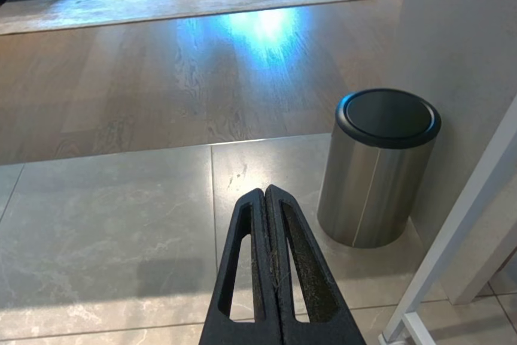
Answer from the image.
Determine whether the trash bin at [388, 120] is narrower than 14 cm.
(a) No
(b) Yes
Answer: (a) No
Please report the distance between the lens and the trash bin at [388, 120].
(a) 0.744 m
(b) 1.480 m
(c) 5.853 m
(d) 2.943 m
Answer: (a) 0.744 m
